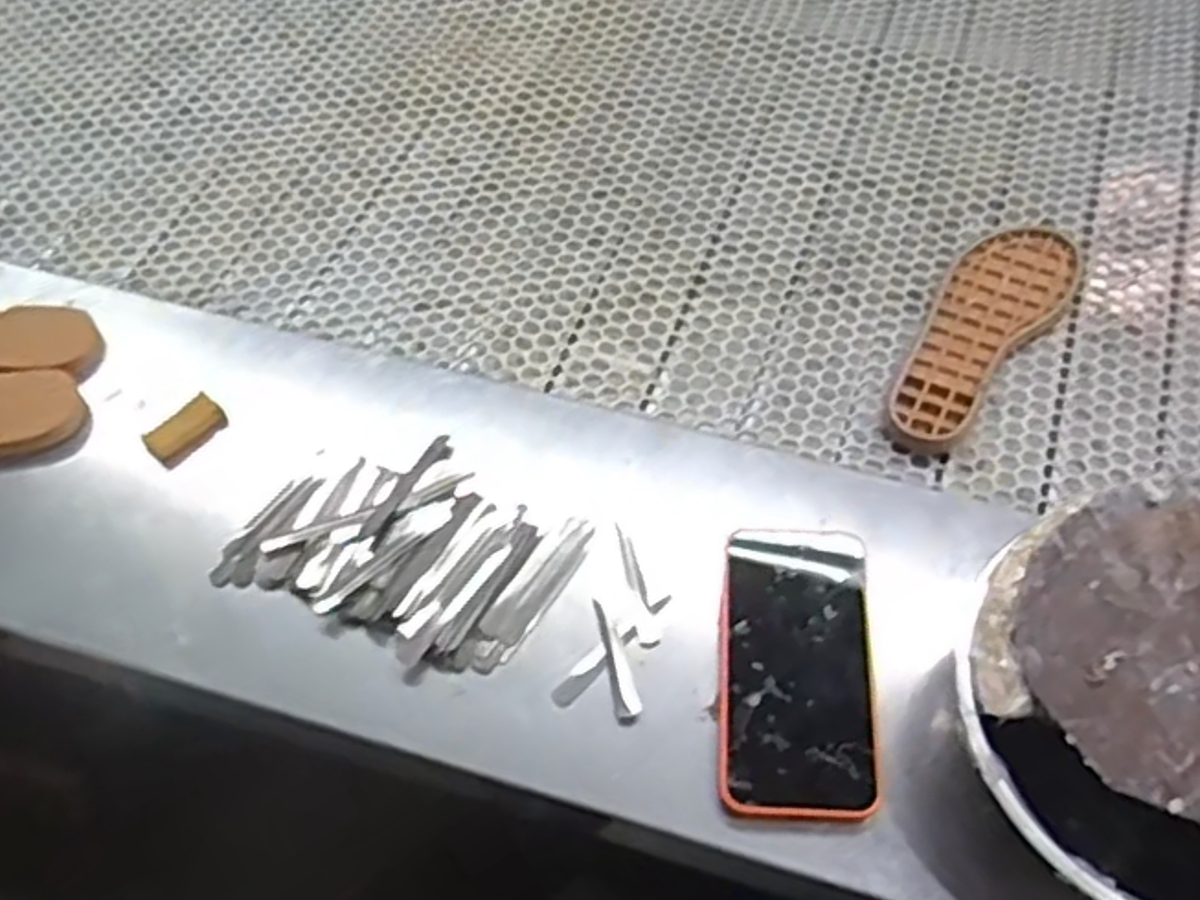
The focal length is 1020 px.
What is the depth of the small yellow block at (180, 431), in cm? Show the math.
Opposite edges: (151, 456), (219, 404)
Physical span across the view ≈ 5.2 cm
Apparent span = √((219 − 151)² + (456 − 404)²) = 86 px
Depth = focal length × physical span / apparent span = 1020 × 5.2 / 86 = 61.7 cm
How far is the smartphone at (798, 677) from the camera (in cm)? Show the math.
Opposite edges: (798, 533), (798, 822)
Physical span across the view ≈ 15.4 cm
Apparent span = 822 − 533 = 289 px
Depth = focal length × physical span / apparent span = 1020 × 15.4 / 289 = 54.4 cm
